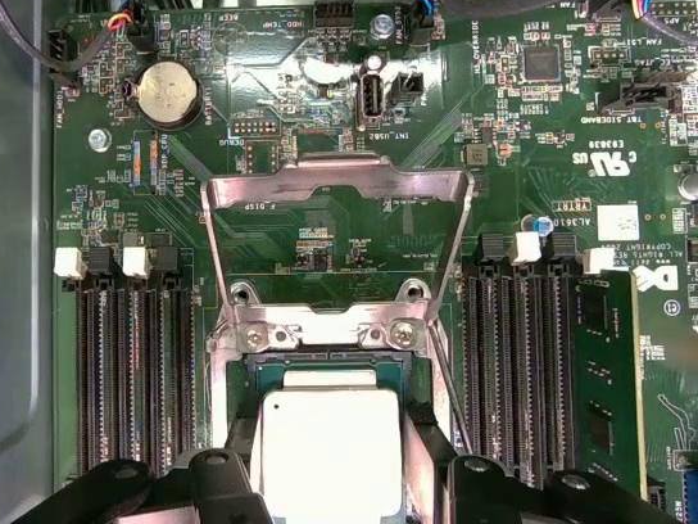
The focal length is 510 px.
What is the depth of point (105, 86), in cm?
17.0
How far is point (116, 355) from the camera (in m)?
0.162
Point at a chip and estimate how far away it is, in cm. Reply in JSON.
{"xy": [542, 67], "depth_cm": 16.5}
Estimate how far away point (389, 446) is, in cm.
14.8
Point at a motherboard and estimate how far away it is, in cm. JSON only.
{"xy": [562, 107], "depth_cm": 16.5}
